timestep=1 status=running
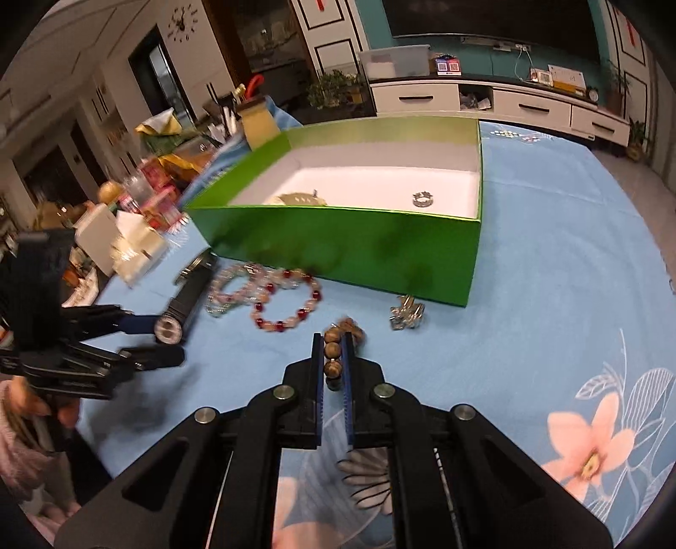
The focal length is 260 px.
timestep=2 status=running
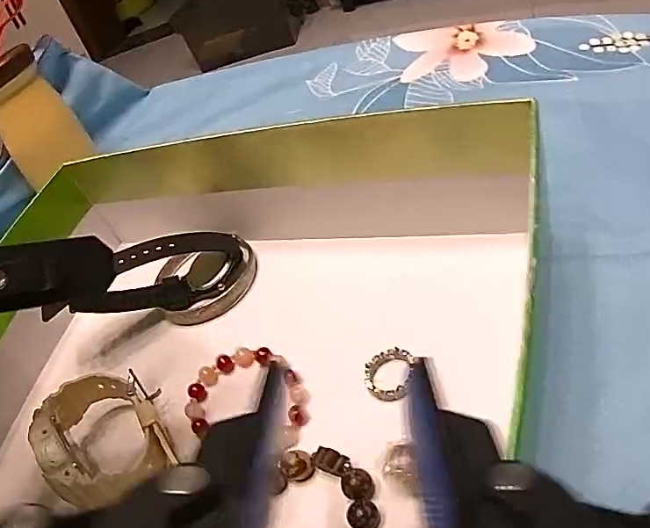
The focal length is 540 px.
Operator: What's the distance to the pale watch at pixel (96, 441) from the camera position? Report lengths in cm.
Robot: Roughly 23.9cm.
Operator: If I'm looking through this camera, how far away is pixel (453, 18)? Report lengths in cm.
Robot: Roughly 144.2cm.
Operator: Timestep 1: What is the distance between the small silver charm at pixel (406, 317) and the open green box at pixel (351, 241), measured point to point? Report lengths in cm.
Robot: Roughly 6.2cm.
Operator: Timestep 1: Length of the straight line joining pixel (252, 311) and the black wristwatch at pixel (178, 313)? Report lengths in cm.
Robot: Roughly 7.4cm.
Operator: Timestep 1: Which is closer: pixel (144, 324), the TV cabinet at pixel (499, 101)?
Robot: Pixel (144, 324).
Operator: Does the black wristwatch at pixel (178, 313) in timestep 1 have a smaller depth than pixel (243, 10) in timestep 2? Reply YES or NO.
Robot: YES.
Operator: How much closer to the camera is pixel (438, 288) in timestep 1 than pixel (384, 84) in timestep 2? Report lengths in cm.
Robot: 21.8cm.
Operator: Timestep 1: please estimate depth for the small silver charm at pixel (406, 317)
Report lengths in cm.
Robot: Roughly 16.8cm.
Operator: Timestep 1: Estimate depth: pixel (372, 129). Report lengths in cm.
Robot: Roughly 28.8cm.
